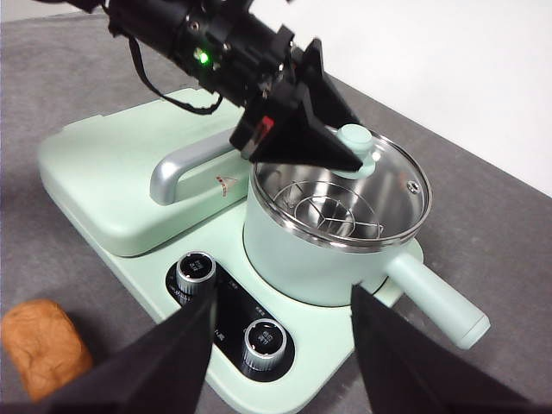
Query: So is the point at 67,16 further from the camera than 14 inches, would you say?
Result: yes
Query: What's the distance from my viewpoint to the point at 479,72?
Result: Estimated at 62.1 centimeters.
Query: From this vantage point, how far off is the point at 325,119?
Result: Close to 34.3 centimeters.
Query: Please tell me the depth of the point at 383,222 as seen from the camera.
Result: Looks like 37.4 centimeters.
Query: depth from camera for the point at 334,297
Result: It's about 33.9 centimeters away.
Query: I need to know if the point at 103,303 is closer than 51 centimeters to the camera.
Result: yes
